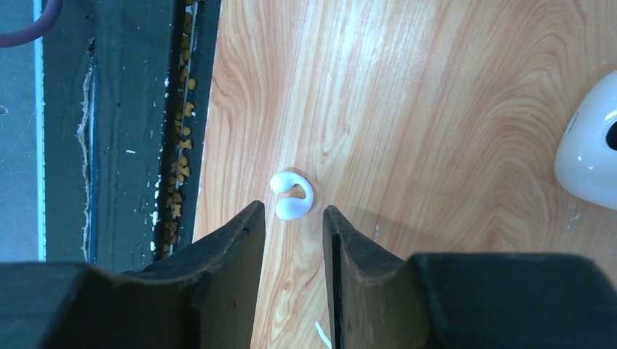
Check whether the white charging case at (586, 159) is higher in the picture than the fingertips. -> Yes.
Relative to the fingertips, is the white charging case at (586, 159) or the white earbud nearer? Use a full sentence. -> If you compare the white charging case and the white earbud, the one nearest the gripper jaws is the white earbud.
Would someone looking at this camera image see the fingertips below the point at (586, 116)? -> Yes.
